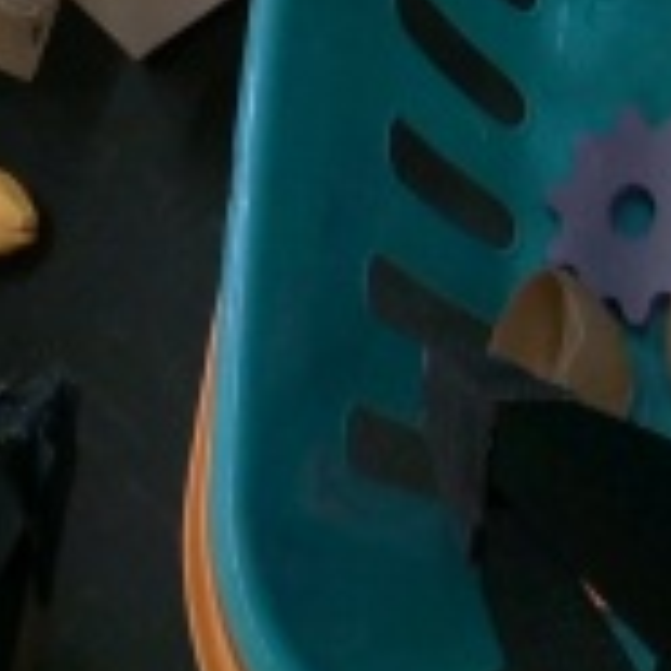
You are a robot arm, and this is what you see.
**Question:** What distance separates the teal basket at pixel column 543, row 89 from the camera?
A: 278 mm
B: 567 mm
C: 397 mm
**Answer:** A

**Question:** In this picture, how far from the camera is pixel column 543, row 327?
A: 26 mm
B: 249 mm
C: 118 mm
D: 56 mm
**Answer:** B

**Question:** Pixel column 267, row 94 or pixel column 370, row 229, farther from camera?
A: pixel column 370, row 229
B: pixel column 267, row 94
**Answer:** A

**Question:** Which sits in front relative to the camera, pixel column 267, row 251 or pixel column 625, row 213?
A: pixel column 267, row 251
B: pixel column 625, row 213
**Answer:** A

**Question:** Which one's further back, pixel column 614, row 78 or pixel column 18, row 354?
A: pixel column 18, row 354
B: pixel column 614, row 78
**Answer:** A

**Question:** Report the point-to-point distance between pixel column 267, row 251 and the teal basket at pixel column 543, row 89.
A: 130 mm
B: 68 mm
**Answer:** A

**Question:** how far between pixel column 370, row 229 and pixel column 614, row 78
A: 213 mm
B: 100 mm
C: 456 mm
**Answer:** B

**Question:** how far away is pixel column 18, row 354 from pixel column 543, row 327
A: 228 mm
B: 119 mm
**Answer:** A

